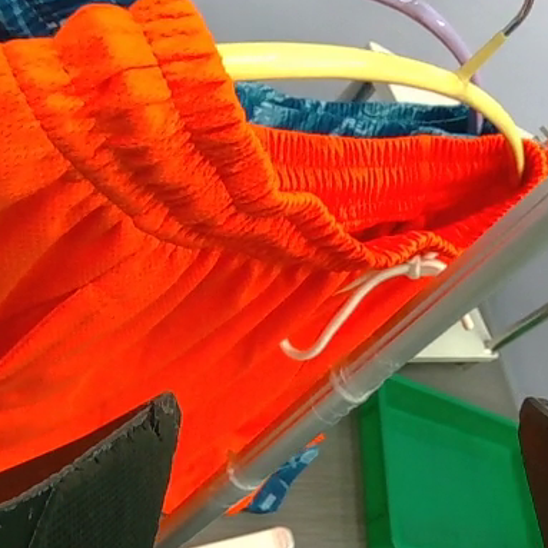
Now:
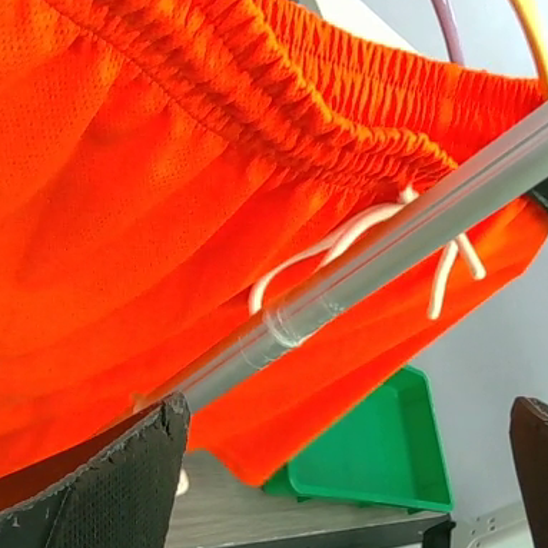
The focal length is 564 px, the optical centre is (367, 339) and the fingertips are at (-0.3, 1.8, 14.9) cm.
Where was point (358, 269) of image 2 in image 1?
[406, 328]
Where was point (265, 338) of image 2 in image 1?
[332, 395]
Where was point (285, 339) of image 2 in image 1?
[349, 395]
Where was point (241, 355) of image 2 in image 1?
[312, 412]
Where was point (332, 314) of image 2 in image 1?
[389, 370]
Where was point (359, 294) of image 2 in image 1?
[413, 349]
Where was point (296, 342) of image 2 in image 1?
[360, 398]
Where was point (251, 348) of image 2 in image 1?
[320, 405]
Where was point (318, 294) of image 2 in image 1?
[373, 352]
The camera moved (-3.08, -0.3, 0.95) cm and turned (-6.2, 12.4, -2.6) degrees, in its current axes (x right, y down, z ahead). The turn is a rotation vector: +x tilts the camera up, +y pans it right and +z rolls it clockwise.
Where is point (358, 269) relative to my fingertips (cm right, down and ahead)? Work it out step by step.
In image 1: (406, 328)
Lens distortion: small
Without the rotation = (406, 328) rotated by (6.2, -12.4, 2.6) degrees = (285, 265)
Disparity in x = 285 - 358 = -73 px
Pixels from centre = 285 - 367 = -82 px
Depth = (focal length · move right - pixels from centre · move ahead) / disparity = (564 · (-3.08) - (-82) · 0.95) / (-73) = (-1737.12 - (-77.9)) / (-73) = -1659.22 / (-73) = 22.7 cm
Right of the camera = (x - centre x) · depth / focal length = (358 - 367) · 22.7 / 564 = -0.4 cm
Down from the camera = (y - centre y) · depth / focal length = (269 - 339) · 22.7 / 564 = -2.8 cm
From the fingertips = (right, down, depth) - fingertips = (-0.4, -2.8, 22.7) - (-0.3, 1.8, 14.9) = (-0.1, -4.6, 7.8) cm
Between the fingers? no
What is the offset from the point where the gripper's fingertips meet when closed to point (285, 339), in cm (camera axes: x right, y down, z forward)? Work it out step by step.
In image 1: (349, 395)
Lens distortion: small
Without the rotation = (349, 395) rotated by (6.2, -12.4, 2.6) degrees = (223, 331)
Disparity in x = 223 - 285 = -62 px
Pixels from centre = 223 - 367 = -144 px
Depth = (focal length · move right - pixels from centre · move ahead) / disparity = (564 · (-3.08) - (-144) · 0.95) / (-62) = (-1737.12 - (-136.8)) / (-62) = -1600.32 / (-62) = 25.8 cm
Right of the camera = (x - centre x) · depth / focal length = (285 - 367) · 25.8 / 564 = -3.8 cm
Down from the camera = (y - centre y) · depth / focal length = (339 - 339) · 25.8 / 564 = 0.0 cm
From the fingertips = (right, down, depth) - fingertips = (-3.8, 0.0, 25.8) - (-0.3, 1.8, 14.9) = (-3.5, -1.8, 10.9) cm
Between the fingers? no
